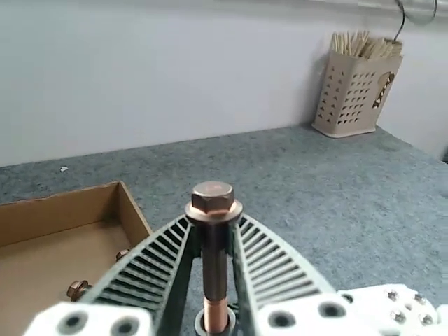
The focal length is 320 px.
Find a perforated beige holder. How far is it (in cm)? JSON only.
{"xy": [357, 83], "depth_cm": 60.4}
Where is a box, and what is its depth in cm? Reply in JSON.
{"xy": [64, 238], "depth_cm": 34.5}
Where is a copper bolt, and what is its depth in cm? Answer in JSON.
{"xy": [78, 287], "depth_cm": 28.1}
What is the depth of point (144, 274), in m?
0.090
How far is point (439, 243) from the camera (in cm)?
41.9
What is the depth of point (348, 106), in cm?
62.9
